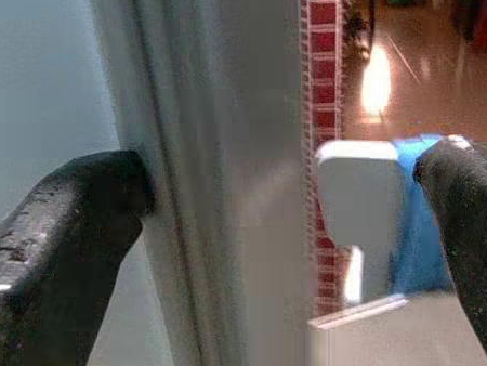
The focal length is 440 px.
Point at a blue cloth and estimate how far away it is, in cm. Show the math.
Pixel: (418, 264)
Edges: (410, 138), (422, 291)
Size in the image = √((422 − 410)² + (291 − 138)²) = 153 px
Actual size ≈ 20.6 cm
Distance from the camera = focal length × actual size / size in the image = 440 × 20.6 / 153 = 59.2 cm
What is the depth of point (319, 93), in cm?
76.1
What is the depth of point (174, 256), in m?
0.10
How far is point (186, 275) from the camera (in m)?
0.10
